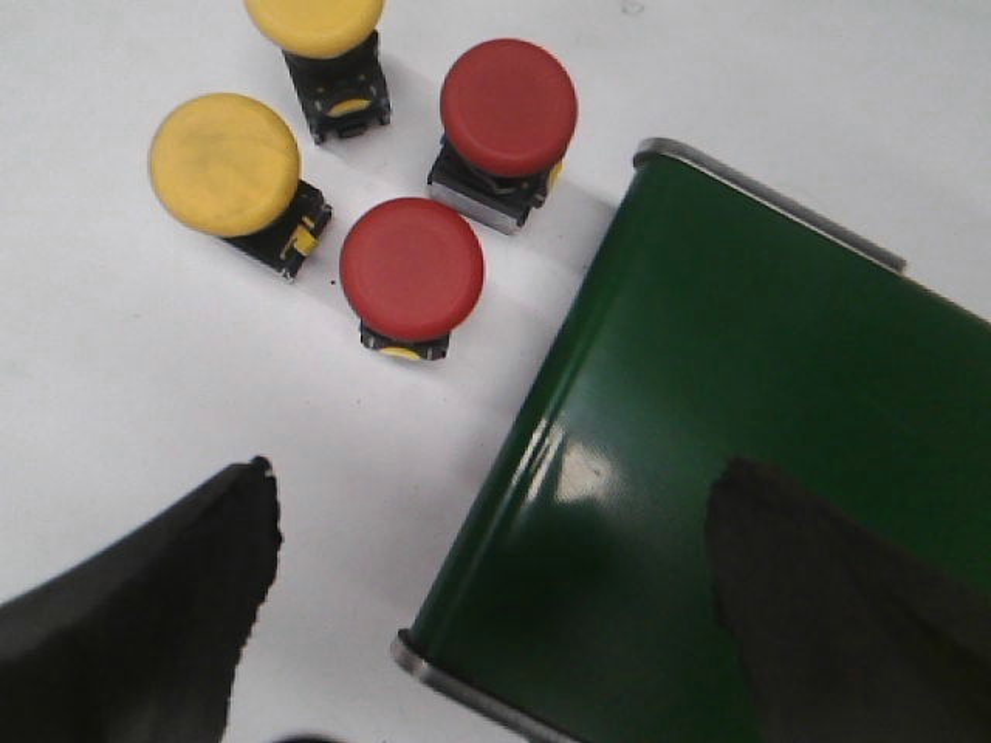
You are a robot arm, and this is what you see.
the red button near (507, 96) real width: 3.7 centimetres
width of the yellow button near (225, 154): 3.7 centimetres
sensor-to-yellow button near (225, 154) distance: 19.7 centimetres
